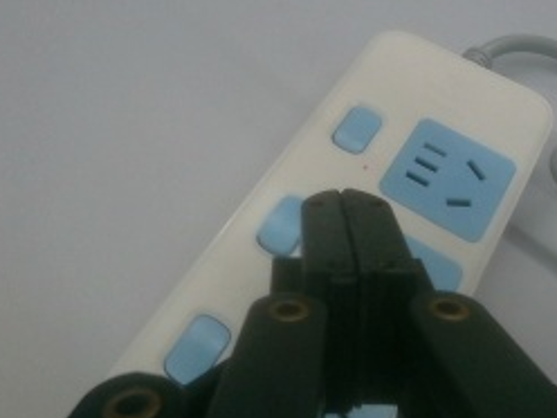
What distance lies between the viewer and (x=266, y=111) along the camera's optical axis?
200mm

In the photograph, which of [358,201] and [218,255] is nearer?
[358,201]

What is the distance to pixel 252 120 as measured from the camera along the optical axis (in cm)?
19.8

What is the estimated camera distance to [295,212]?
146 mm

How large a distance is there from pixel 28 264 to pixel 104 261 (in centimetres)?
2.6

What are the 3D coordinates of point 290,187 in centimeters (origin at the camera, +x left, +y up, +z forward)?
(-0.4, 0.7, 15.0)

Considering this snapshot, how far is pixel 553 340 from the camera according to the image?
15.8cm

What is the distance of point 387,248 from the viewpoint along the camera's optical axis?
0.087 metres

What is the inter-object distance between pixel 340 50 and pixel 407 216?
0.101 meters

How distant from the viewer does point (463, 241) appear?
5.57 inches

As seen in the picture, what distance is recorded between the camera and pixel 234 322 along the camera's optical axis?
13.2 cm

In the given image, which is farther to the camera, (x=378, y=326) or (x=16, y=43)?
(x=16, y=43)

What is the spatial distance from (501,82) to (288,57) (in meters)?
0.089

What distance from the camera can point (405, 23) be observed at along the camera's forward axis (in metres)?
0.222

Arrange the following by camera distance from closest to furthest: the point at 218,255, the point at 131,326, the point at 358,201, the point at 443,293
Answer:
1. the point at 443,293
2. the point at 358,201
3. the point at 218,255
4. the point at 131,326

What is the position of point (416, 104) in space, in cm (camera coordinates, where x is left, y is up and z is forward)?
(-4.7, 3.6, 16.4)

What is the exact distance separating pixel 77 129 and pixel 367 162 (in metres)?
0.117

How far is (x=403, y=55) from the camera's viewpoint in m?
0.175

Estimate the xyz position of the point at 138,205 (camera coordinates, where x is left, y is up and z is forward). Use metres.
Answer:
(0.051, 0.001, 0.181)

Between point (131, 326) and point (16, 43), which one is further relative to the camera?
point (16, 43)

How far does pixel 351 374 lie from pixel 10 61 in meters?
0.202

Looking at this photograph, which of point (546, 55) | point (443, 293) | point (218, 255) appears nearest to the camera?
point (443, 293)

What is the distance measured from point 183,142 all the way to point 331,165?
68mm
